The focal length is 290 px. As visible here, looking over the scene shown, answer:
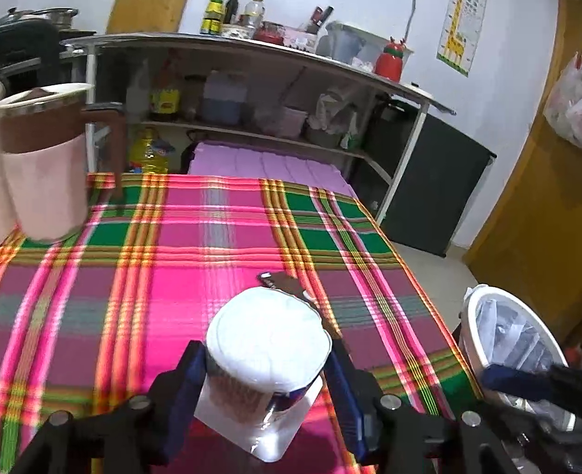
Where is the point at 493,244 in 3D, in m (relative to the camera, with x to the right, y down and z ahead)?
(1.152, 0.000, 1.325)

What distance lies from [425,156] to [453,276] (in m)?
0.650

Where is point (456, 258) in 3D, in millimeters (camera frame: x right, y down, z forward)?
(1017, 99, 1545)

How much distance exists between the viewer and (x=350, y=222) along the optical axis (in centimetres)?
35.9

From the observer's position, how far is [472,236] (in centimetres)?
147.3

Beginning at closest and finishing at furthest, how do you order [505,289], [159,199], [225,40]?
[159,199], [225,40], [505,289]

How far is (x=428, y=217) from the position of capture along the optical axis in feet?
4.462

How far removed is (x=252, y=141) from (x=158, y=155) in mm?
377

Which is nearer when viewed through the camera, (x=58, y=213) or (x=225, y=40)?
(x=58, y=213)

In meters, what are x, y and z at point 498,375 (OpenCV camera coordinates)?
(0.140, 0.083, 0.135)

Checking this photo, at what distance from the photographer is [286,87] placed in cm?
109.3

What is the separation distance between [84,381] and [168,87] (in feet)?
3.424

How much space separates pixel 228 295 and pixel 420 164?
1.262 m

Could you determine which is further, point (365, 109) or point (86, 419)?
point (365, 109)

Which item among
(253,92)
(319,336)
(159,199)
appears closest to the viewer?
(319,336)

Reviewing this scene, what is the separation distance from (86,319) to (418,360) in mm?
255

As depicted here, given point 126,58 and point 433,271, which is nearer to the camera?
point 126,58

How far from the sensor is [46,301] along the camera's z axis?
0.487 feet

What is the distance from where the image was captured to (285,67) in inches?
41.09

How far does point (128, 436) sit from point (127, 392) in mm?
98

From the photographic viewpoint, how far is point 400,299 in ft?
0.849

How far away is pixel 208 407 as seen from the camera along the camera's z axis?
0.397ft

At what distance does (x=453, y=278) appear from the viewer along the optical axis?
1.357m
